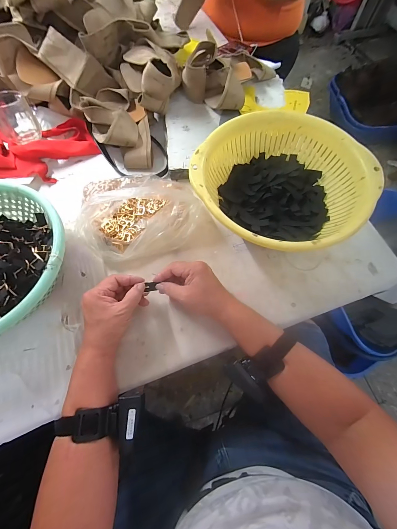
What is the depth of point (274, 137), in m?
0.385
